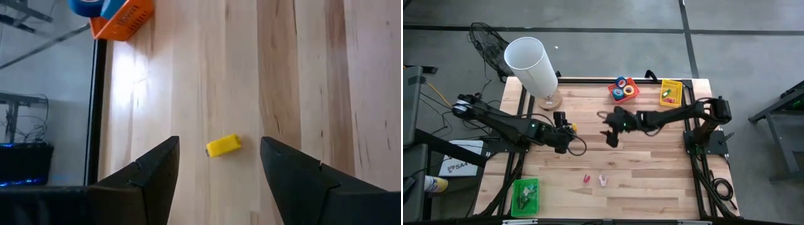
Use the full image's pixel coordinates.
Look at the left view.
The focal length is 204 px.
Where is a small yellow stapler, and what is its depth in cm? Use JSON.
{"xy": [223, 145], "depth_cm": 23.5}
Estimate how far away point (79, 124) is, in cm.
205.0
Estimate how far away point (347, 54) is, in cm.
19.6
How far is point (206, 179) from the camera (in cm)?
26.5
